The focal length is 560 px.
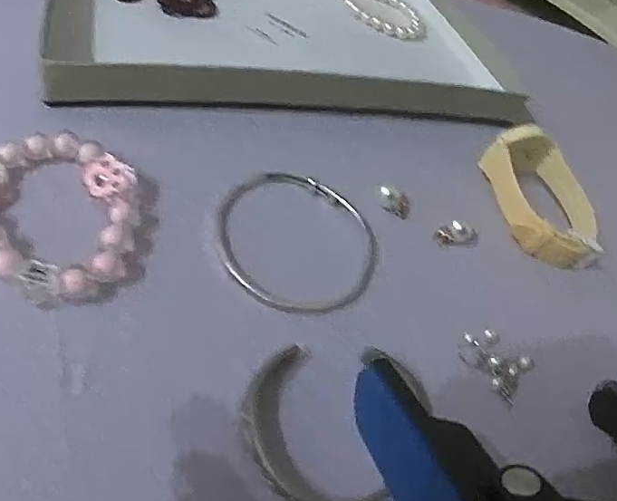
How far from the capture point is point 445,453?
8.7 cm

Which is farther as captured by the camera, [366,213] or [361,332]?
[366,213]

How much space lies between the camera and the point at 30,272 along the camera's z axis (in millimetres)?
187

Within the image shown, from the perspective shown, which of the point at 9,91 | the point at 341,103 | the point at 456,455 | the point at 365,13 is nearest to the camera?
the point at 456,455

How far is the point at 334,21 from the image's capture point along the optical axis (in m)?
0.38

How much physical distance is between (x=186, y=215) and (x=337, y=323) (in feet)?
0.26

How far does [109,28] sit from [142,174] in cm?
12.8

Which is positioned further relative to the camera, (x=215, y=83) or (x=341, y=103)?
(x=341, y=103)

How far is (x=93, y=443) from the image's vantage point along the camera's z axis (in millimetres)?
163

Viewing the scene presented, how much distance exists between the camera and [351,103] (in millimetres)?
302

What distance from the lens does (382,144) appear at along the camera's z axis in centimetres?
30.2

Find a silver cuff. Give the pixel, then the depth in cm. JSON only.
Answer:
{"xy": [275, 434], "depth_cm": 18.5}

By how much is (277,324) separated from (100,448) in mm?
81

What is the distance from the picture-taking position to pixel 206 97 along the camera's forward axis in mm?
273

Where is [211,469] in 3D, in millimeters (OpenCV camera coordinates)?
(-29, 72, 171)

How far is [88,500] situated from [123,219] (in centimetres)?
11.1

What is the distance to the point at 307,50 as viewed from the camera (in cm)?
34.2

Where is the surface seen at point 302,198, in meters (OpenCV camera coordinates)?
(-0.003, -0.024, 0.258)
